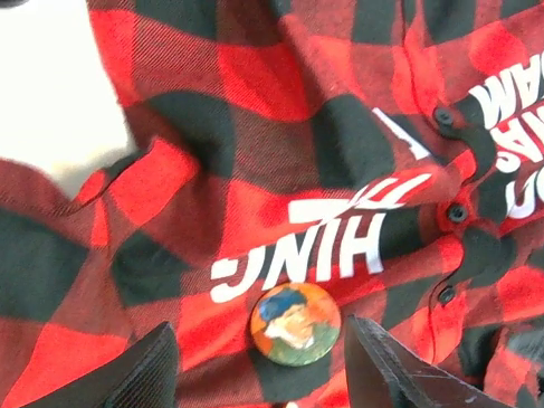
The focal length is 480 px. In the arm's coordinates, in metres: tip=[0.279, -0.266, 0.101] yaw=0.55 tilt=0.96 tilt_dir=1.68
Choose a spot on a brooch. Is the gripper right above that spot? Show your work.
Brooch: pixel (295, 324)
Going straight down, the gripper lands at: (181, 308)
Offset right in the image ≈ 0.054 m
Offset up in the image ≈ -0.010 m
Image right, in the arm's axes = (cos(yaw), sin(yaw)) = (cos(0.55), sin(0.55)) = (0.853, 0.523)
Image up, in the arm's axes = (-sin(yaw), cos(yaw)) = (-0.523, 0.853)
Move = offset right * image right + offset up * image up = 0.054 * (0.853, 0.523) + (-0.010) * (-0.523, 0.853) = (0.051, 0.020) m
Goal = tip + move = (0.279, -0.266) + (0.051, 0.020) = (0.330, -0.246) m
Length of the move = sqrt(0.051^2 + 0.020^2) = 0.055 m
Lined up (within 0.02 m)? 0.055 >= 0.02, so no
